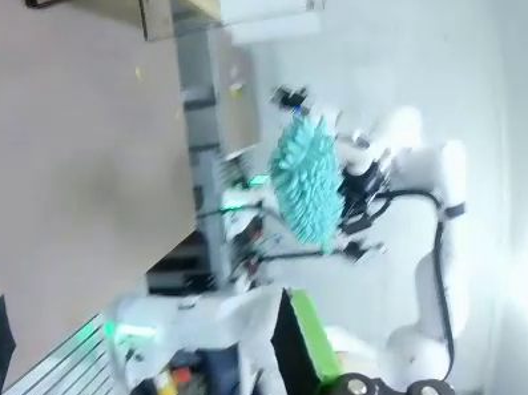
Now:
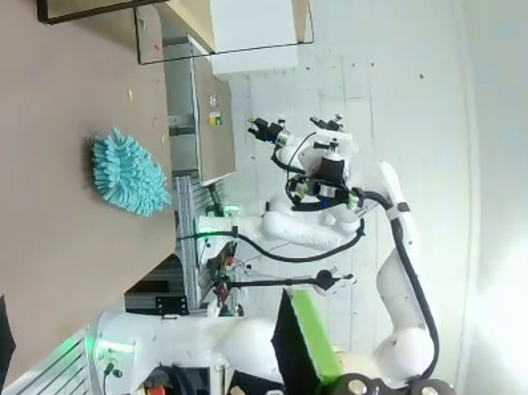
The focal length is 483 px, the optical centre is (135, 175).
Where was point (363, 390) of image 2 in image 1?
on the gripper
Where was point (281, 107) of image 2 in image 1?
[305, 73]
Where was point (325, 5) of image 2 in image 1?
out of view
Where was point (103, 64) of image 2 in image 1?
[103, 45]
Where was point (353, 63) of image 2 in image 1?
[374, 26]
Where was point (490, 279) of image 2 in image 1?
[521, 244]
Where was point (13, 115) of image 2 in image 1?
[4, 107]
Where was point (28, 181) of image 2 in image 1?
[24, 174]
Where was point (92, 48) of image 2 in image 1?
[90, 30]
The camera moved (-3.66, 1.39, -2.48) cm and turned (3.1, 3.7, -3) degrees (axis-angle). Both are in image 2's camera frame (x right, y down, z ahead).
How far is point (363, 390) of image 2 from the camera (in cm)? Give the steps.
Same point in image 1: it moves with the camera, so can't triangulate
Estimated depth ≈ 8.7 cm
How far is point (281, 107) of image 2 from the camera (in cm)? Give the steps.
Same point in image 1: (305, 73)
Lens distortion: too large to triangulate
Estimated depth ≈ 321.4 cm
